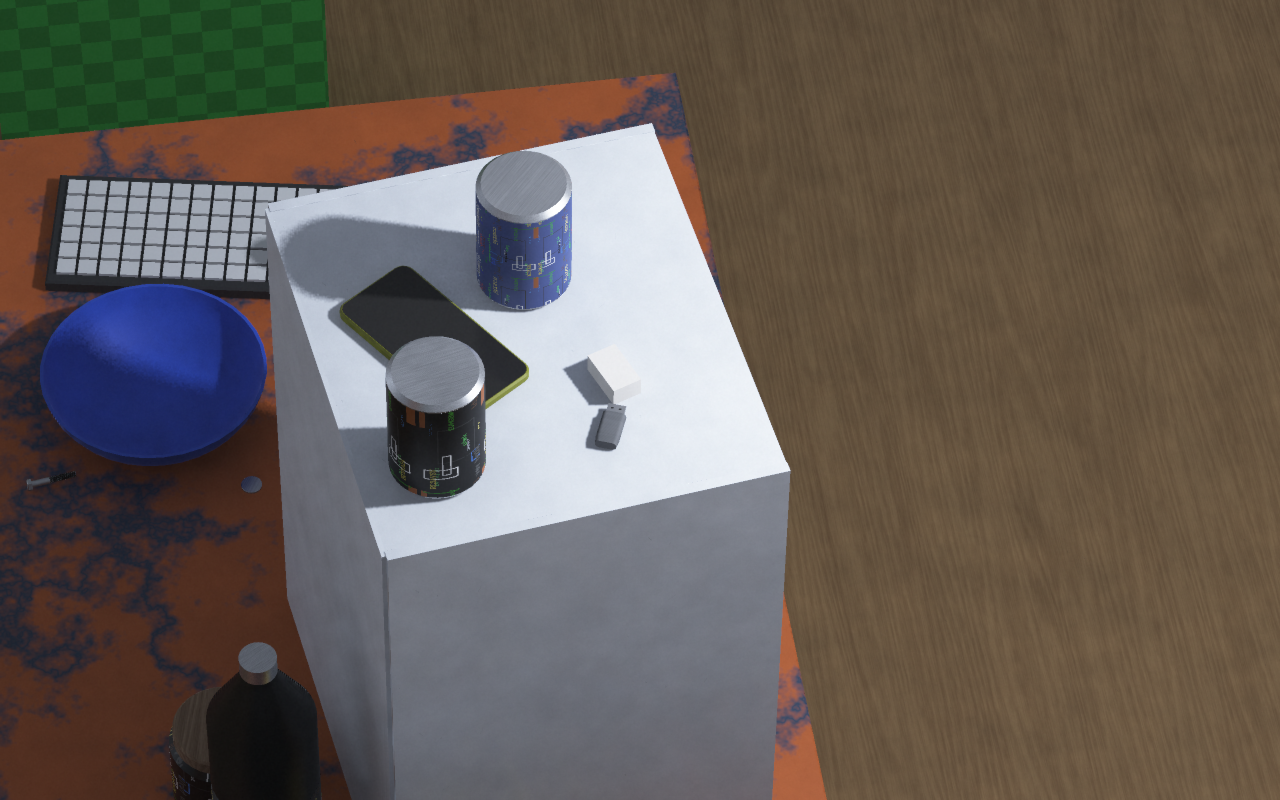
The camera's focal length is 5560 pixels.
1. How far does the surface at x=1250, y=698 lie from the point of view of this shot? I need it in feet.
Roughly 18.6 ft.
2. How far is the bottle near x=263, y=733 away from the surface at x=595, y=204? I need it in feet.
~1.6 ft
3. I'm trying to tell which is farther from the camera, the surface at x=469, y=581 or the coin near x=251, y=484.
Farther: the coin near x=251, y=484
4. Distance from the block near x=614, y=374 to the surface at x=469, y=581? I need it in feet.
Straight line: 0.6 ft.
